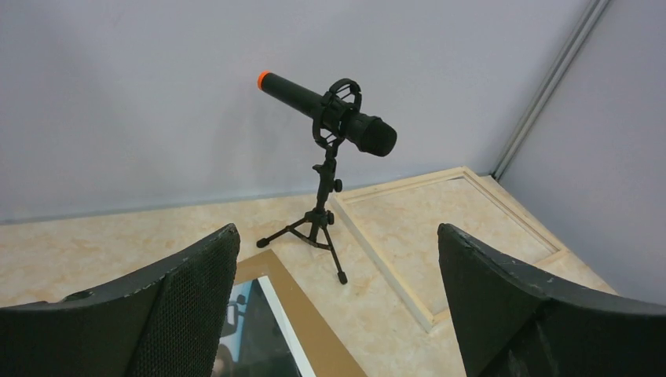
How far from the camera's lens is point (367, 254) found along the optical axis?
2.160ft

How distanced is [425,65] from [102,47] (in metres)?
0.56

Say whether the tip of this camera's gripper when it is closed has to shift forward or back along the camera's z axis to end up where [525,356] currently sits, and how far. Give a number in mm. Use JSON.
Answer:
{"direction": "back", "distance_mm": 68}

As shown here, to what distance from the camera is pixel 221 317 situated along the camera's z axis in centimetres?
12.5

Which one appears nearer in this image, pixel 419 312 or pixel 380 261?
pixel 419 312

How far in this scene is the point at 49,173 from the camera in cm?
55.0

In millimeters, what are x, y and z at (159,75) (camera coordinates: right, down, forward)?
(-278, -175, 520)

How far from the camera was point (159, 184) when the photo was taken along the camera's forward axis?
63.6cm

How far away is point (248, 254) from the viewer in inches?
23.58

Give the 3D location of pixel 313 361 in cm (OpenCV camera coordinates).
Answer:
(-3.5, 24.4, 47.6)

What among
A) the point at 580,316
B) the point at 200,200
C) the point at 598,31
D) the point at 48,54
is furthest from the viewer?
the point at 598,31

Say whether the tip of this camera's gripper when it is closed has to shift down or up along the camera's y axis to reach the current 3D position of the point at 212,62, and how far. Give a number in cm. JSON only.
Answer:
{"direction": "up", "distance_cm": 22.0}

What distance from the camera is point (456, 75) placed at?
738mm

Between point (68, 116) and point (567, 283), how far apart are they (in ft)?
2.12

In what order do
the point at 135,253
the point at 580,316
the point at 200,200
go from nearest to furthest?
the point at 580,316 → the point at 135,253 → the point at 200,200

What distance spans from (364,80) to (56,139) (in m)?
0.53

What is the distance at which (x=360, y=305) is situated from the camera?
1.854 feet

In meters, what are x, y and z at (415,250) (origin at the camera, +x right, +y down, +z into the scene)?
(0.154, 0.127, 0.687)

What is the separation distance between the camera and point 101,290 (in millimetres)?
77

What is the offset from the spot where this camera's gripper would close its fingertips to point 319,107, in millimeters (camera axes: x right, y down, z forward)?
(-26, -126, 299)

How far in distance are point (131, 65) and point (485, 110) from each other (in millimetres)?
756

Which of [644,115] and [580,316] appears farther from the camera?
[644,115]

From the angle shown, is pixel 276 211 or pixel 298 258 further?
pixel 276 211

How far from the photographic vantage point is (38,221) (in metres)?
0.57

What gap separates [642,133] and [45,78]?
1.06 meters

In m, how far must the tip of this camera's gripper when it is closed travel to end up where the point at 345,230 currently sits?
0.55

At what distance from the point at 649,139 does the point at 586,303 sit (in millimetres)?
861
